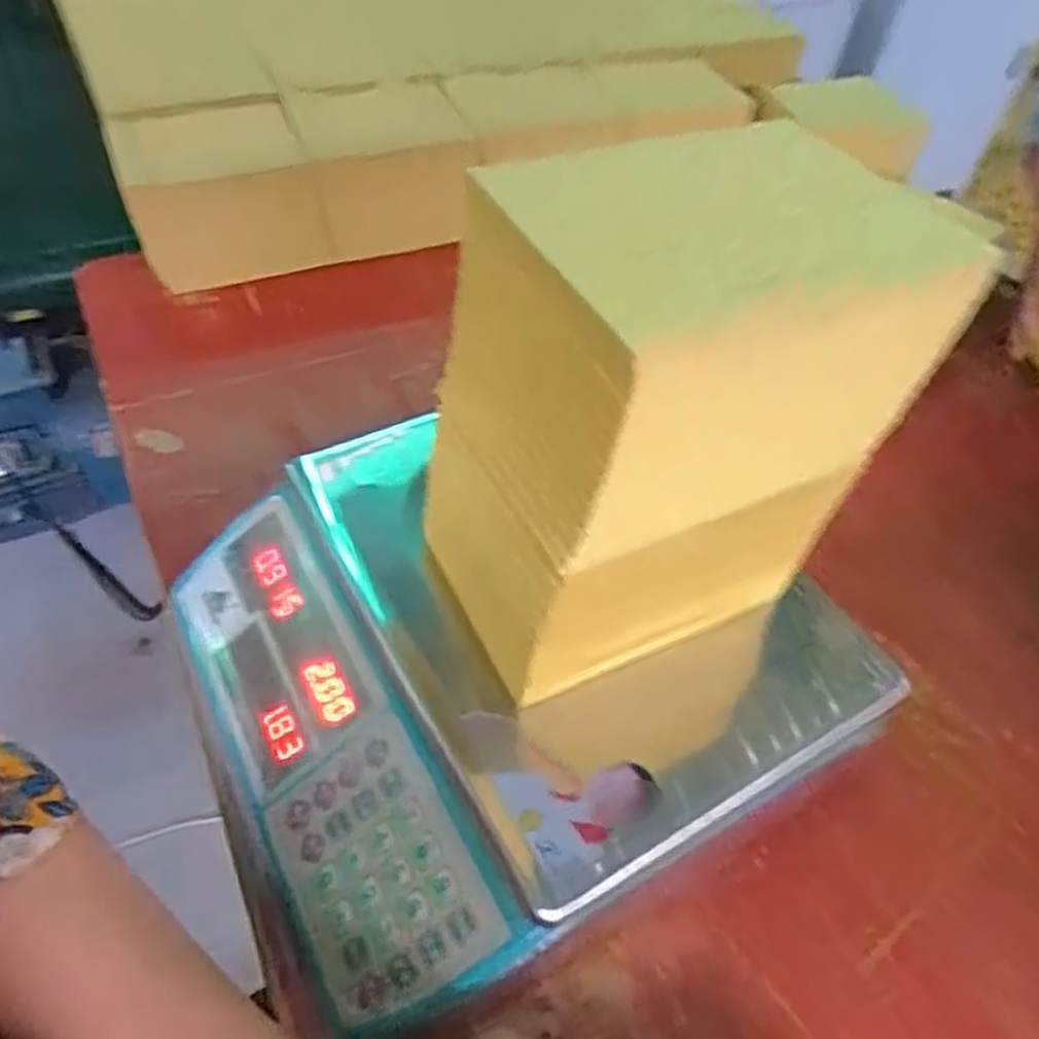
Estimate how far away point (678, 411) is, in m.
0.31
